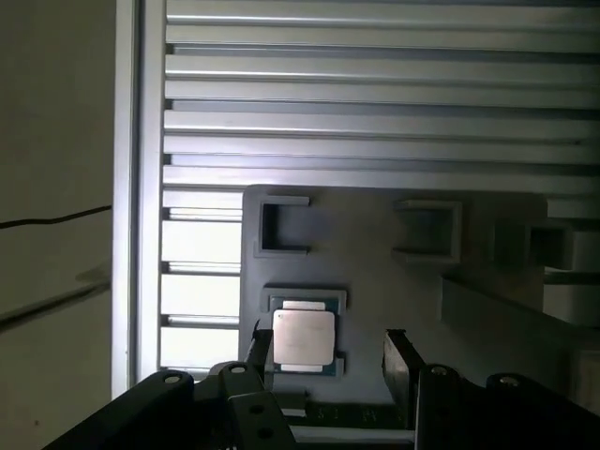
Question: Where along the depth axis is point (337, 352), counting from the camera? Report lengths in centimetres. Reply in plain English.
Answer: Point (337, 352) lies at roughly 26.6 cm from the camera.

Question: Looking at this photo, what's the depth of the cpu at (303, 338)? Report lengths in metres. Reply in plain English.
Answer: Measured from the camera, the cpu at (303, 338) is 0.250 m away.

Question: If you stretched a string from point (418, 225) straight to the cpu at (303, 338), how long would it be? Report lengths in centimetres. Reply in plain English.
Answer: A string stretched from point (418, 225) to the cpu at (303, 338) would measure 11.3 cm.

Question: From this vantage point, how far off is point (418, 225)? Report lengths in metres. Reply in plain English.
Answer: The range from the camera to point (418, 225) is 0.262 m.

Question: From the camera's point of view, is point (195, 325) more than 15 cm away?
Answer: Yes.

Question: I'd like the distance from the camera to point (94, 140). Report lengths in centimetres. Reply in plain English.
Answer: Point (94, 140) appears at a camera distance of 107.9 cm.

